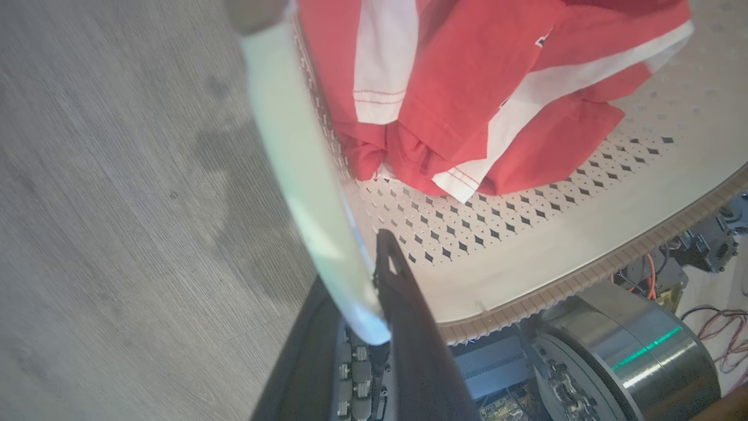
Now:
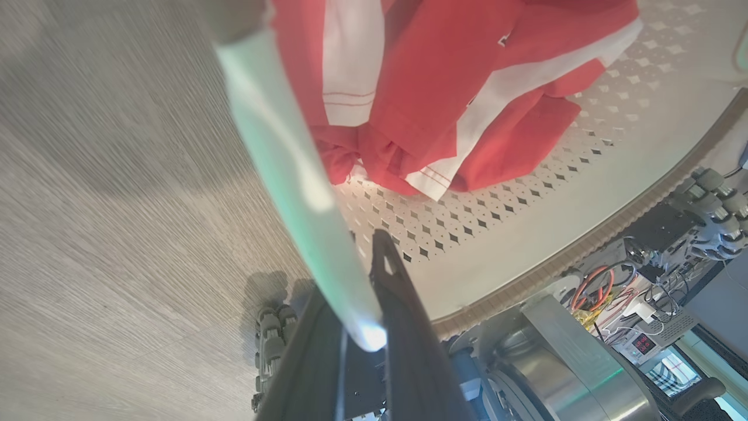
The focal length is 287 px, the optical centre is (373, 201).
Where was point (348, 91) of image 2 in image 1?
[378, 89]
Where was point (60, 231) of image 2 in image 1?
[209, 213]
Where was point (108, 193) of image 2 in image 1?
[242, 188]
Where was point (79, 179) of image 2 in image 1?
[228, 177]
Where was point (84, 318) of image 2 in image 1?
[205, 290]
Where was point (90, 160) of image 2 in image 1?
[237, 165]
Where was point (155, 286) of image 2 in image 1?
[256, 265]
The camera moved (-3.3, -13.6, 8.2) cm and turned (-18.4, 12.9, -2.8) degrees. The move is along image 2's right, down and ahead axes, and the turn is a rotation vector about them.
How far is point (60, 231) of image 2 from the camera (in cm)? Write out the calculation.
Same point in image 1: (209, 213)
Lens distortion: too large to triangulate
Depth ≈ 23.1 cm
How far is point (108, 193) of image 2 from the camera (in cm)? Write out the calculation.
Same point in image 1: (242, 188)
Lens distortion: too large to triangulate
Depth ≈ 22.9 cm
